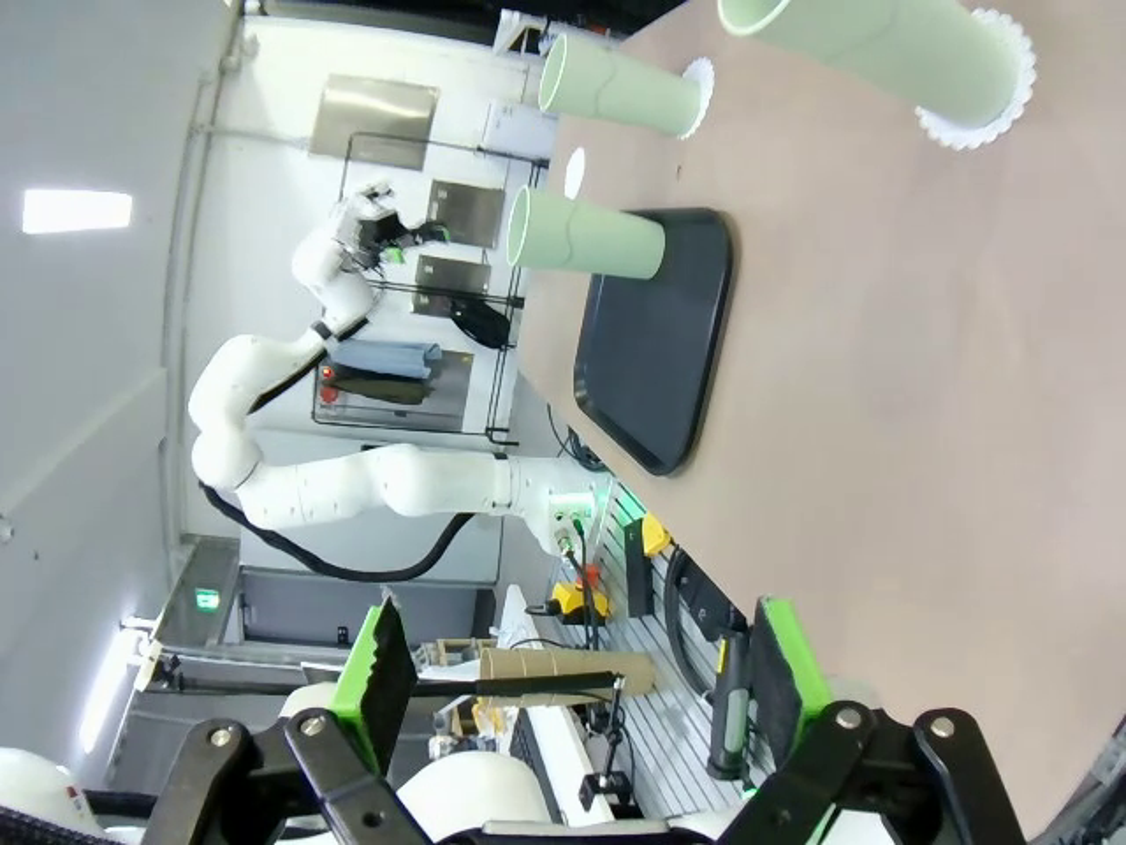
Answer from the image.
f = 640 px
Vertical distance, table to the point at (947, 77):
5cm
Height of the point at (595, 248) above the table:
8cm
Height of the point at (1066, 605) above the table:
0cm
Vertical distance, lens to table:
30cm
